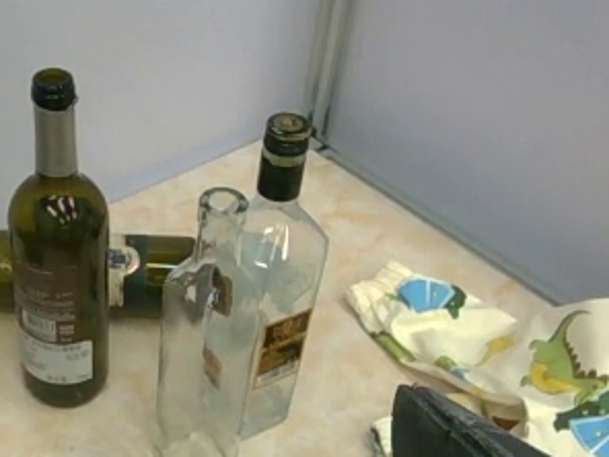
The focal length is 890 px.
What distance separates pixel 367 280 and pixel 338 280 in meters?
0.03

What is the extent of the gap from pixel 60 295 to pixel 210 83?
1.358ft

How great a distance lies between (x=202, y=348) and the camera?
60.9 cm

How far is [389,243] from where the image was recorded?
95.5 centimetres

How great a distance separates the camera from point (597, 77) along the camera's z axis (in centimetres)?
88.4

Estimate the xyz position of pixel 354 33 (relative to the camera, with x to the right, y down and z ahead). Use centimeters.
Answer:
(5.1, -22.1, 106.4)

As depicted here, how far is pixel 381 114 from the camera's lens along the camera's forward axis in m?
1.08

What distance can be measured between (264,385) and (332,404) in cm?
10.3

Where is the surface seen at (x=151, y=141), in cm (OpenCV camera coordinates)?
(-16.9, -9.5, 96.3)

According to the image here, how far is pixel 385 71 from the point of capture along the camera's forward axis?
3.464 ft

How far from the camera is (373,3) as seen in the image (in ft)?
3.38

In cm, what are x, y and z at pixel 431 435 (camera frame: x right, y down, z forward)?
(1.8, 3.0, 13.3)

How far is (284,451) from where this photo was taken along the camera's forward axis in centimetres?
72.2

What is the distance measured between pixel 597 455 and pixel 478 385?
10.5cm

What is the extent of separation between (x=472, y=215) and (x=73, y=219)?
554 mm

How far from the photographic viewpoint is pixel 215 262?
57.7 centimetres

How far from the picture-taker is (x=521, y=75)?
3.076 feet

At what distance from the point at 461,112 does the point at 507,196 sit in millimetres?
101
